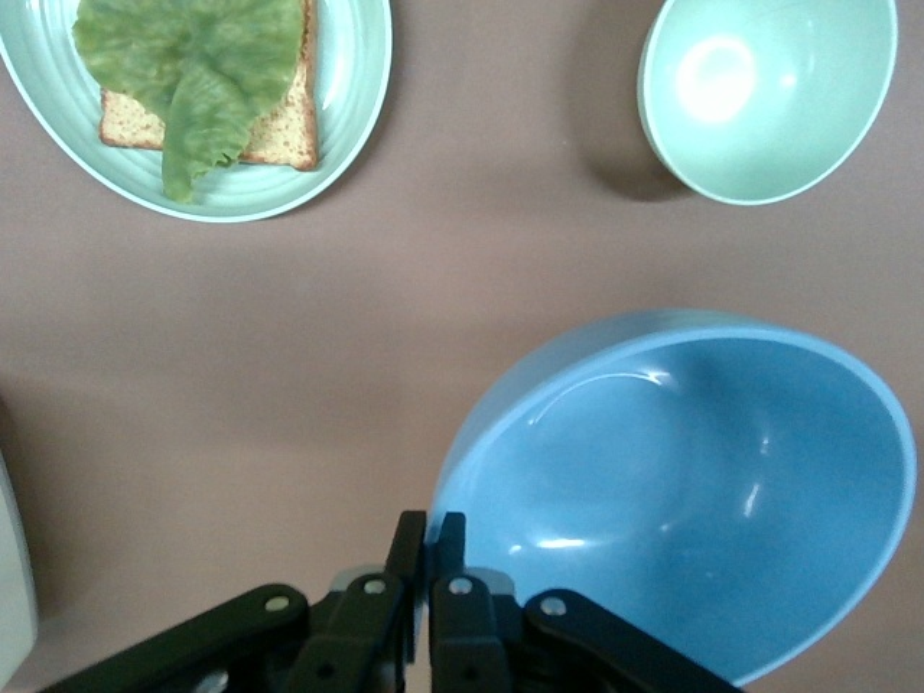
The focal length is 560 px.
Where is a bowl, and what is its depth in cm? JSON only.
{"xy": [700, 469], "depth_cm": 19.2}
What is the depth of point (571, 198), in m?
0.36
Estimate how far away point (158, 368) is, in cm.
37.5
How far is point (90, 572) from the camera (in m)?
0.43
